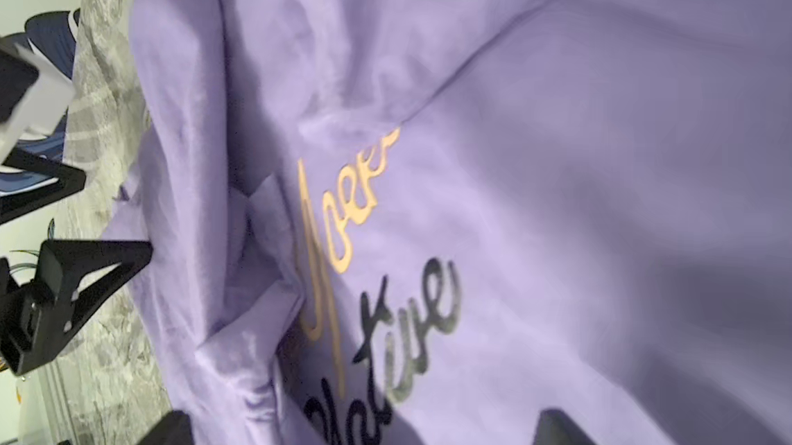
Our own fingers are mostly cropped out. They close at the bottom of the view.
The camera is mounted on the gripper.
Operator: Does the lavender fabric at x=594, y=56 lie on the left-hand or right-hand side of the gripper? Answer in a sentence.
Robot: Relative to the gripper, the lavender fabric is on the right.
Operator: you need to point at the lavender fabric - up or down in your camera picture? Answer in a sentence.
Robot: The gripper, to aim squarely at the lavender fabric, must move in the image up.
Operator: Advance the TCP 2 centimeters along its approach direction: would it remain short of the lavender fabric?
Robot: Yes.
